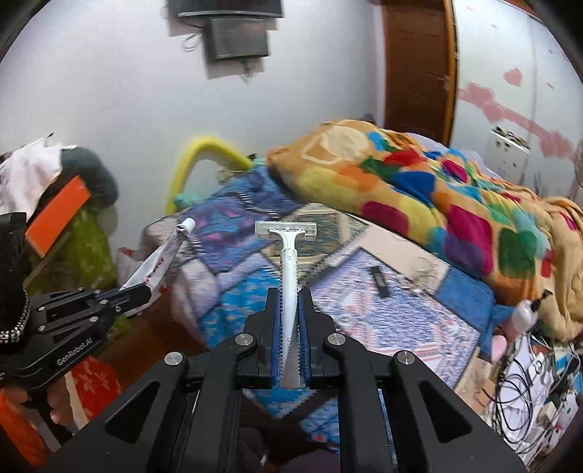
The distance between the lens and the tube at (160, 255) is 18.7cm.
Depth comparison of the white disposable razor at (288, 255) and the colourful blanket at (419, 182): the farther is the colourful blanket.
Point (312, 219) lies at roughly 57.3cm from the camera.
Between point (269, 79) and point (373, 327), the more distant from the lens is point (269, 79).
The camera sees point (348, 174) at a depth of 63.9cm.
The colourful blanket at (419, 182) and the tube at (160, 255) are 65.0cm apart.
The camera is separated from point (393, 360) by 6.3cm.
